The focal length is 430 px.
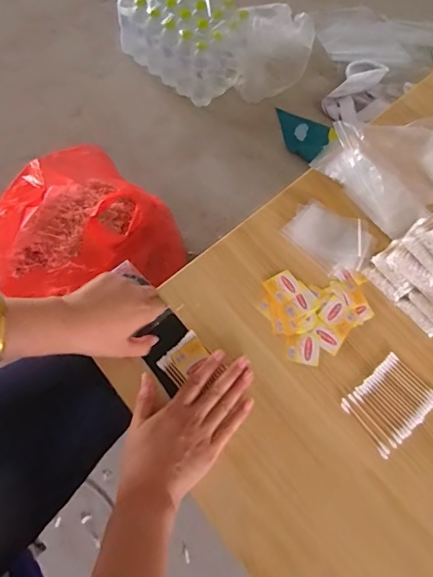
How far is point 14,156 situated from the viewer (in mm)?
1242

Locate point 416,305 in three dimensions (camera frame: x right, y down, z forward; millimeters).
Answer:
(266, 19, 571)

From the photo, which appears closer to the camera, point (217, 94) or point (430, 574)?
point (430, 574)

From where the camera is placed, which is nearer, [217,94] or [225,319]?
[225,319]

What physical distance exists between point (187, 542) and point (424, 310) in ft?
2.338

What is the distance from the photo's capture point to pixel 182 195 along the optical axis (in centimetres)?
123.6

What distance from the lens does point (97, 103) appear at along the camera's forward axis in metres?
1.294

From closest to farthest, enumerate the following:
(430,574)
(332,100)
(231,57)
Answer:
(430,574)
(231,57)
(332,100)

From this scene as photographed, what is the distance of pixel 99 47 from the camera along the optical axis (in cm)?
135.6

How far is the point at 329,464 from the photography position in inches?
21.04

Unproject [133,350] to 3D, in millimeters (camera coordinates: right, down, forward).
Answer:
(-94, 65, 529)

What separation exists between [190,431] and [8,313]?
0.228 m

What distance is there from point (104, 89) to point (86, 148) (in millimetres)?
450

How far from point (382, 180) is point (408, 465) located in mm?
368

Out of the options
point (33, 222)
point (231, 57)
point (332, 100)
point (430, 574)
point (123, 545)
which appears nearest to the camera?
point (123, 545)

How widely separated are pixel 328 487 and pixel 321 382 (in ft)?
0.357

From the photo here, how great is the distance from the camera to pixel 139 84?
132.6 centimetres

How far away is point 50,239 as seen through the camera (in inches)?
39.23

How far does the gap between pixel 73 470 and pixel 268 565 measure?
0.248 m

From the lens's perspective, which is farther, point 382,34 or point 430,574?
point 382,34

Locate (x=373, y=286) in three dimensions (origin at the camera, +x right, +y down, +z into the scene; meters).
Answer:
(0.217, -0.007, 0.595)

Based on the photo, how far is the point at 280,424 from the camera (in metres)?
0.538

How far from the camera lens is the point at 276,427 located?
0.537m
